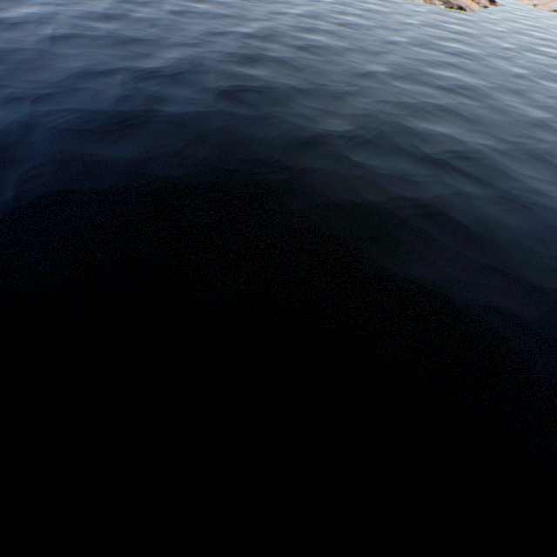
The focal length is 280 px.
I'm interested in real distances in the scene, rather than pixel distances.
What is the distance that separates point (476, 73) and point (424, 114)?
23.0m

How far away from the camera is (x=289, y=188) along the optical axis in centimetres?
1797

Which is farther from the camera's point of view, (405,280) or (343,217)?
(343,217)

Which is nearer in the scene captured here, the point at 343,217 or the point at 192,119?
the point at 343,217

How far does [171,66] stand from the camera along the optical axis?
91.7ft

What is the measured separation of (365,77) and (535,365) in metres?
35.0

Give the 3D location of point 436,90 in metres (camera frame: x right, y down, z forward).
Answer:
(19.14, -22.73, 33.75)

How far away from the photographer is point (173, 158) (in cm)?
1841

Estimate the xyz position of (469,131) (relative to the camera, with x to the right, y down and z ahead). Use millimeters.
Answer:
(18756, -14398, 27344)

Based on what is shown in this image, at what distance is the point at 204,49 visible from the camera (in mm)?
32438

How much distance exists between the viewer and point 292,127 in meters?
23.2

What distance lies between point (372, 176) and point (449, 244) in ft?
23.8

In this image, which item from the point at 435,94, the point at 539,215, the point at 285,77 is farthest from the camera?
the point at 435,94

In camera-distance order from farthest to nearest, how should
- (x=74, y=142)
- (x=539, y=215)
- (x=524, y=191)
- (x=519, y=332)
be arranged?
1. (x=524, y=191)
2. (x=539, y=215)
3. (x=74, y=142)
4. (x=519, y=332)

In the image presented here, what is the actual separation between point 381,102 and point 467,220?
18.3 m

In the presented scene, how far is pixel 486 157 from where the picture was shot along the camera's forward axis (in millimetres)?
24297

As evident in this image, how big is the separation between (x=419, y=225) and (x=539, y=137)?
952 inches

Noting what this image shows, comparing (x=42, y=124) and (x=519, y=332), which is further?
(x=42, y=124)

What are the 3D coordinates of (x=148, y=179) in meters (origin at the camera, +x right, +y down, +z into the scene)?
(-7.81, -5.93, 16.72)

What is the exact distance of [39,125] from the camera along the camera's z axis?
18.7 meters

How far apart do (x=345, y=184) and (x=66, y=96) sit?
22.6 metres

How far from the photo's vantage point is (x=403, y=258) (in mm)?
15367

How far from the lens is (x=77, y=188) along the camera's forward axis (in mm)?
15469
